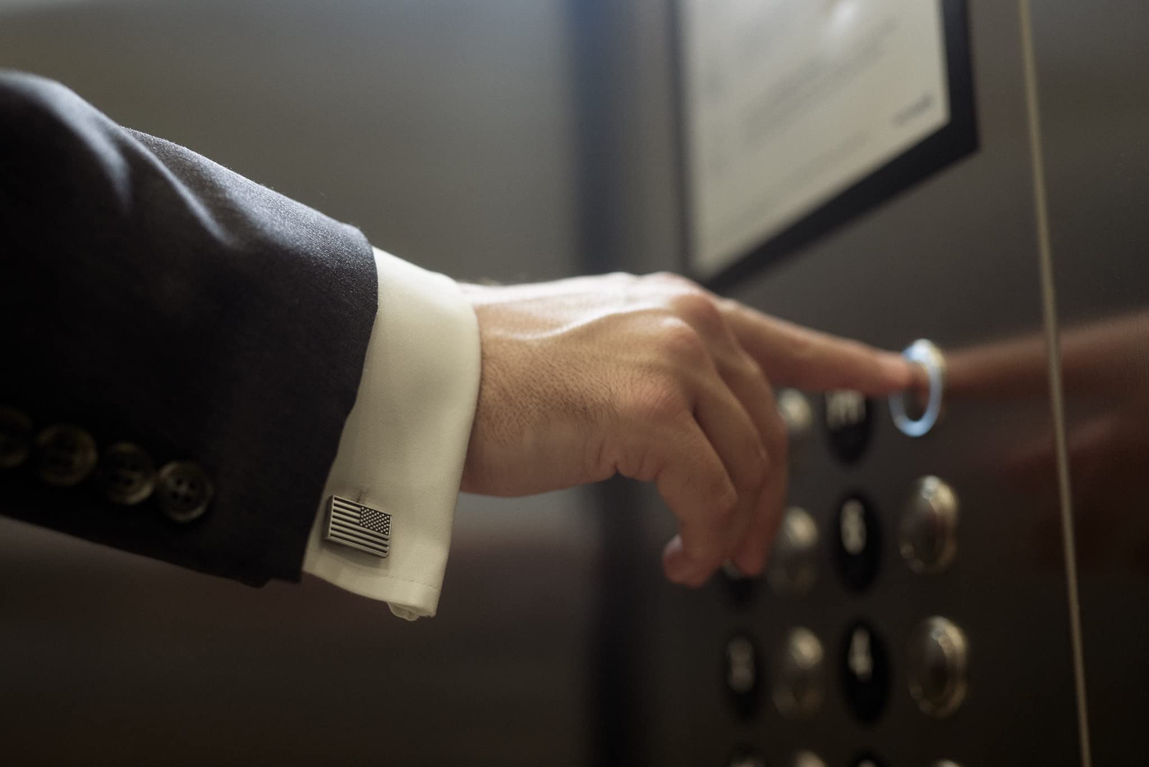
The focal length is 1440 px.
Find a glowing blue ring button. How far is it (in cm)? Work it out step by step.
Pixel: (937, 388)
Edges: (911, 436), (931, 343)
Apparent size = √((931 − 911)² + (436 − 343)²) = 95 px
True size ≈ 3.4 cm
Distance = focal length × true size / apparent size = 1440 × 3.4 / 95 = 51.5 cm
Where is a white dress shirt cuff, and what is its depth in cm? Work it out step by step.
Pixel: (407, 438)
Edges: (383, 601), (431, 273)
Apparent size = √((431 − 383)² + (601 − 273)²) = 331 px
True size ≈ 10.3 cm
Distance = focal length × true size / apparent size = 1440 × 10.3 / 331 = 44.8 cm
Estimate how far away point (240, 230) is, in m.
0.420
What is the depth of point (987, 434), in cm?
47.5
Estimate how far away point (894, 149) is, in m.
0.525
